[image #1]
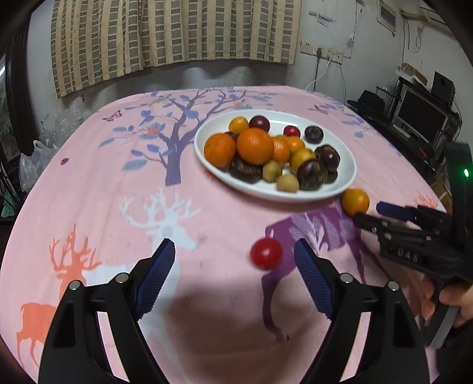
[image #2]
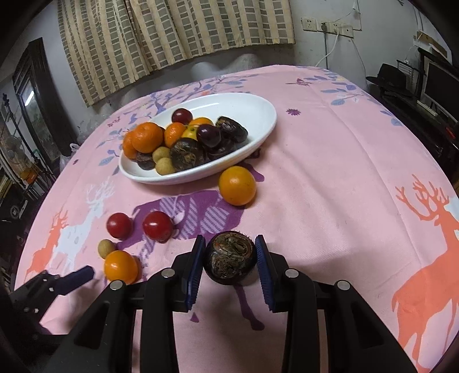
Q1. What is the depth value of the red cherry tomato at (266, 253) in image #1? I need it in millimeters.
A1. The distance between the lens and the red cherry tomato at (266, 253) in image #1 is 147 millimetres.

